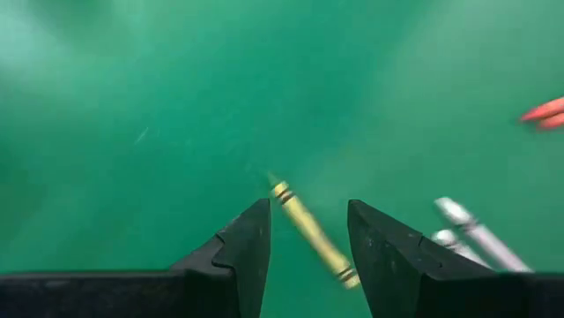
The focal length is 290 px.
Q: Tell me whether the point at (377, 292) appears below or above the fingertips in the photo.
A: The point at (377, 292) appears below the fingertips in the photo.
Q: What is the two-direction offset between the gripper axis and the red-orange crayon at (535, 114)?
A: About 0.18 meters to the right and 0.02 meters up.
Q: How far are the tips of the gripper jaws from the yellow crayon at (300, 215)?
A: Roughly 0.08 meters.
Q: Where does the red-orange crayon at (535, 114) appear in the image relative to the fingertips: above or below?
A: The red-orange crayon at (535, 114) appears above the fingertips in the image.
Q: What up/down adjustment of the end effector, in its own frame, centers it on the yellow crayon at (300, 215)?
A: For the arm to point straight at the yellow crayon at (300, 215), its up/down shift in gripper coordinates is 0.04 meters down.
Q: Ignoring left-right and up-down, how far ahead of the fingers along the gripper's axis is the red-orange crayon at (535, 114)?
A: The red-orange crayon at (535, 114): 0.12 meters.
